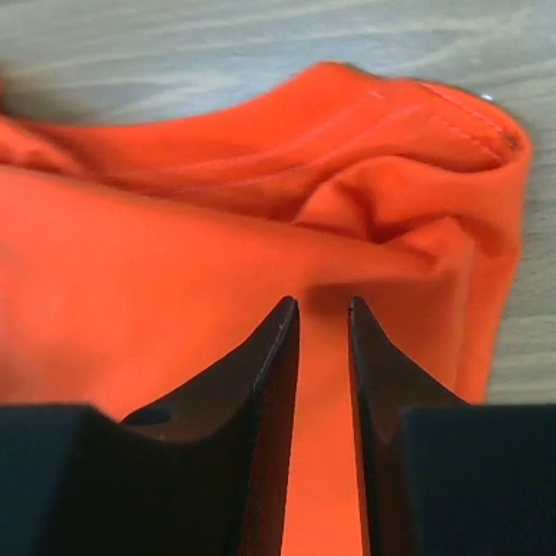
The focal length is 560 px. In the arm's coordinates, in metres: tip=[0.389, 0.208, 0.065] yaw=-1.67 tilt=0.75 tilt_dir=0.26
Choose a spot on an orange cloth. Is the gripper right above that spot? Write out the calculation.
Orange cloth: pixel (92, 262)
Where the gripper would land: (337, 296)
Offset right in the image ≈ -0.082 m
Offset up in the image ≈ 0.006 m
Image right, in the arm's axes = (cos(yaw), sin(yaw)) = (cos(-1.67), sin(-1.67)) = (-0.099, -0.995)
Image up, in the arm's axes = (-sin(yaw), cos(yaw)) = (0.995, -0.099)
Move = offset right * image right + offset up * image up = -0.082 * (-0.099, -0.995) + 0.006 * (0.995, -0.099) = (0.014, 0.081) m
New position = tip + move = (0.389, 0.208) + (0.014, 0.081) = (0.403, 0.289) m
Distance to move = sqrt(0.014^2 + 0.081^2) = 0.082 m
Lined up (within 0.02 m)? 0.082 >= 0.02, so no
